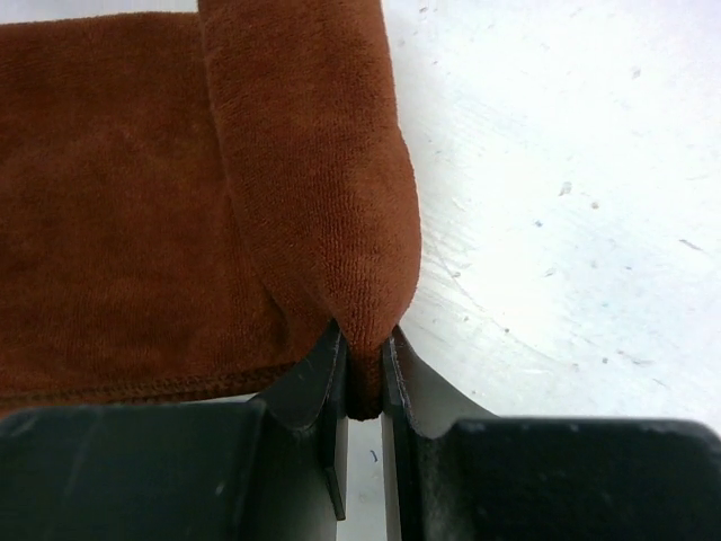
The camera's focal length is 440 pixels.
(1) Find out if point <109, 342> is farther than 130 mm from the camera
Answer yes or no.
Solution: yes
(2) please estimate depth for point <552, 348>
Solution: approximately 191 mm
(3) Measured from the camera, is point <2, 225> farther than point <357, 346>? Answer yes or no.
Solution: yes
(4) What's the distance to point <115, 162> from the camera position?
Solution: approximately 170 mm
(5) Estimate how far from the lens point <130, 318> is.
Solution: approximately 165 mm
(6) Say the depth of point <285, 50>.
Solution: approximately 148 mm
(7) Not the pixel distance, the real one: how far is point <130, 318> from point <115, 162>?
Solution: approximately 60 mm
